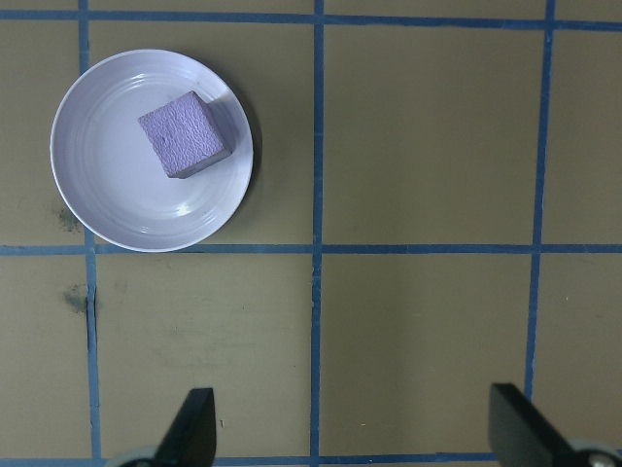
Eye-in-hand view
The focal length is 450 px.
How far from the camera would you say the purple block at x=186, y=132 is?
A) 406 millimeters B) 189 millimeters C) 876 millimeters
A
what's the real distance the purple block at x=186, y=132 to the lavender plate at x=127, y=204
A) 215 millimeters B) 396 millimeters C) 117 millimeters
C
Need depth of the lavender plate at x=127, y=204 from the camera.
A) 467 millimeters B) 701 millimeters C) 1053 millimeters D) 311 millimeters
A
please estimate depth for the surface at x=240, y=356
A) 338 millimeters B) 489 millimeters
B
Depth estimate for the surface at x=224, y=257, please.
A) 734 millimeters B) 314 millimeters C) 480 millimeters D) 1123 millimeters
C
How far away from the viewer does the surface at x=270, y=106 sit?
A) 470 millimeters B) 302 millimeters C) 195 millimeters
A
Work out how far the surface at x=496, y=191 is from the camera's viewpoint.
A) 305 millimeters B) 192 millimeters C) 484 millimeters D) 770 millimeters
C
